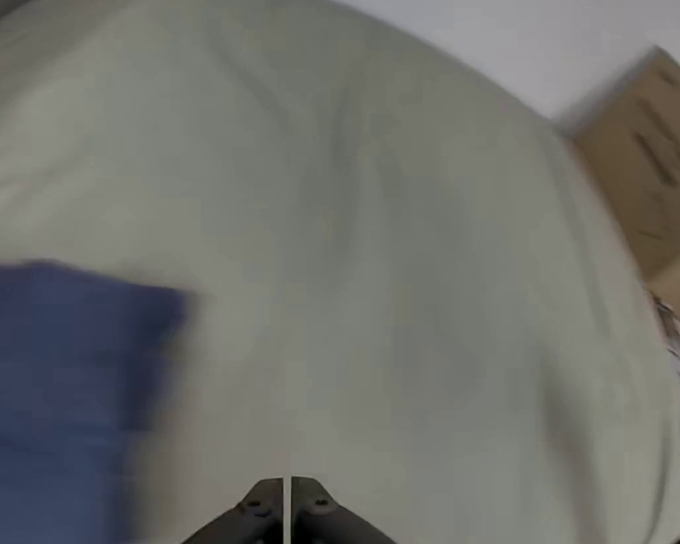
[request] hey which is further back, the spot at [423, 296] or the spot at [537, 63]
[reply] The spot at [537, 63]
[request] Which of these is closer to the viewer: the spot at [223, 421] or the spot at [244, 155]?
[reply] The spot at [223, 421]
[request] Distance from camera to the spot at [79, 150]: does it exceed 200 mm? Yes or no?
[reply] Yes
